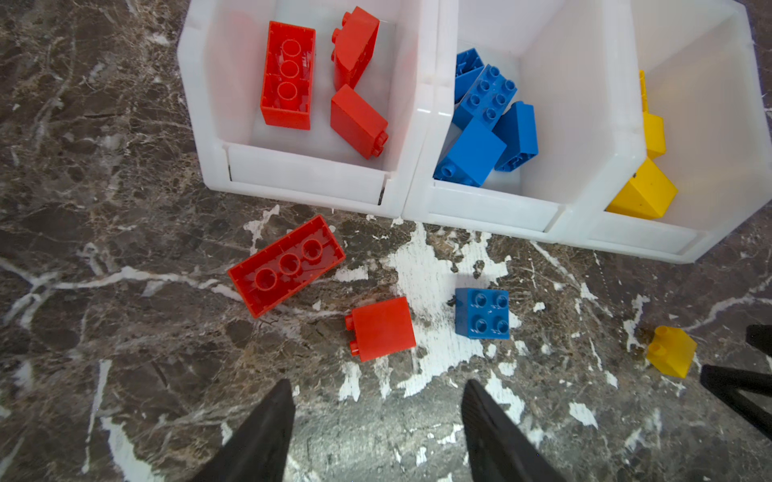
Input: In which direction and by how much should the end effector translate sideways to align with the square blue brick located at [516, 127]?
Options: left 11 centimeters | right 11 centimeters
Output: right 11 centimeters
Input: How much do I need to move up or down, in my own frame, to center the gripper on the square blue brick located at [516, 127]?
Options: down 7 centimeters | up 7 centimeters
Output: up 7 centimeters
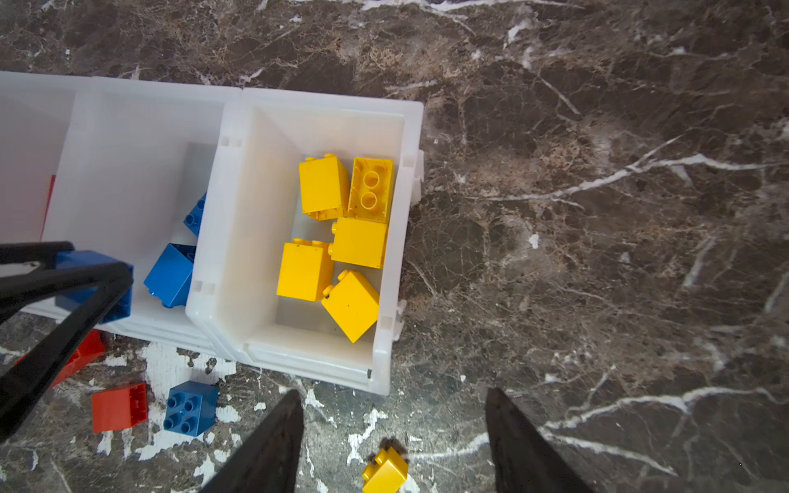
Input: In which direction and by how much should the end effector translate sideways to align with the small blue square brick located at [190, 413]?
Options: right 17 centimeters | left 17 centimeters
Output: left 17 centimeters
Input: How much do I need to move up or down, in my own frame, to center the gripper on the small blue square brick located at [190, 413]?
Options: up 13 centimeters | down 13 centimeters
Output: down 13 centimeters
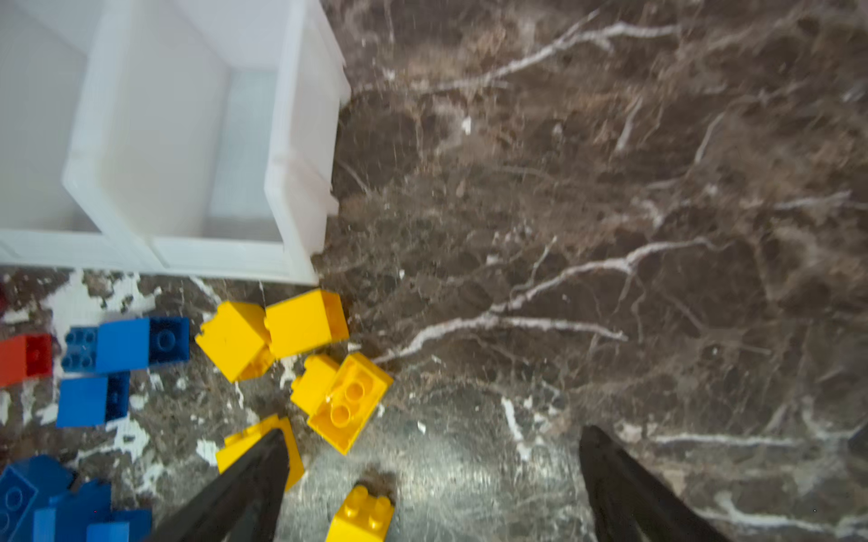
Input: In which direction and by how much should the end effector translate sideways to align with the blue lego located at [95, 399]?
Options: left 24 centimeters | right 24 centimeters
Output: left 24 centimeters
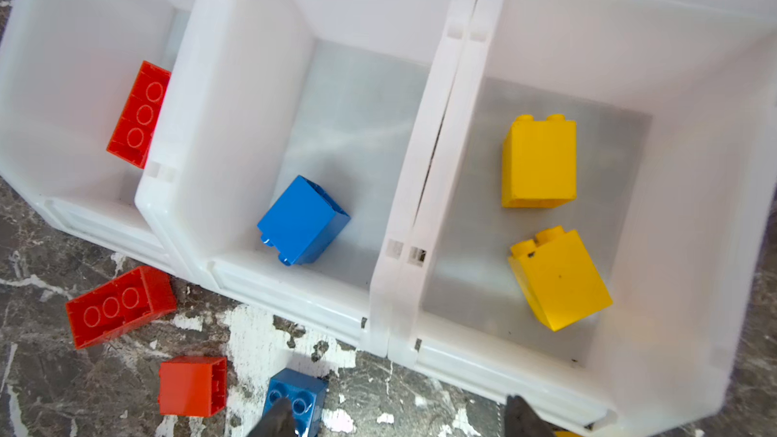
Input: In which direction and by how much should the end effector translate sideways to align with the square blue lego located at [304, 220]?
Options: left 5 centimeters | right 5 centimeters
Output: left 5 centimeters
